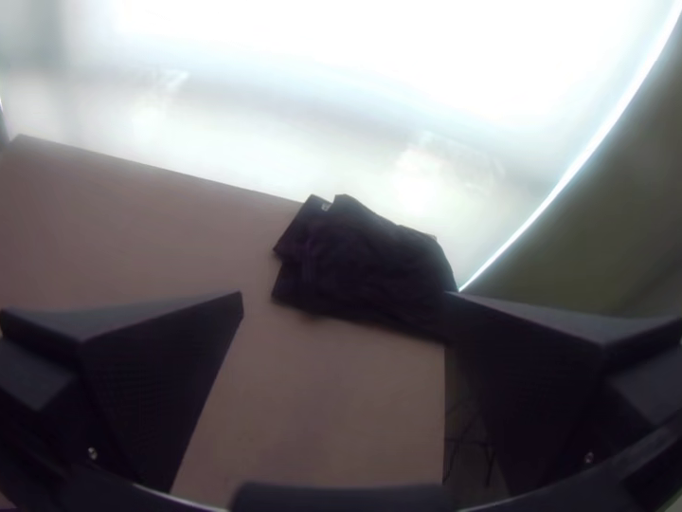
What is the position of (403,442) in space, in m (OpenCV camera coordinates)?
(0.095, 0.298, 0.449)

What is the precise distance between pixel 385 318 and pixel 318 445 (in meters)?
0.24

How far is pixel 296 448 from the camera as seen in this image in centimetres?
41.4

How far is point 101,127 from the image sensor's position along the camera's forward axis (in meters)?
0.70

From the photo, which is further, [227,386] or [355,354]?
[355,354]

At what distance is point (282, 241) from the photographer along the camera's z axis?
1.944 ft

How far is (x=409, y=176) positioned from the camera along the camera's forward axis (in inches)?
28.85

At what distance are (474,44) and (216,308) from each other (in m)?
0.60

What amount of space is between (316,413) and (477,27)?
686 millimetres

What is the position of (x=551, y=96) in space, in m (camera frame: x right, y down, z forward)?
(0.432, -0.310, 0.499)

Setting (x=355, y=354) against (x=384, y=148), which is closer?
(x=355, y=354)

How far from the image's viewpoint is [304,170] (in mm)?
752

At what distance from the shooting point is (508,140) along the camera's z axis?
24.00 inches

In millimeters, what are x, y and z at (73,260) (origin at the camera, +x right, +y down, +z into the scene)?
(-495, 26, 453)

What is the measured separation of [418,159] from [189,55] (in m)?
0.55

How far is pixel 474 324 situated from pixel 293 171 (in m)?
0.72

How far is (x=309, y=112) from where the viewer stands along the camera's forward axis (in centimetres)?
62.3

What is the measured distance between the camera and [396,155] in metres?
0.69

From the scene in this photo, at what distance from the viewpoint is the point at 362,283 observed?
0.56m

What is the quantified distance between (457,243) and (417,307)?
1.405 ft

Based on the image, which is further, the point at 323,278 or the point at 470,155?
the point at 470,155
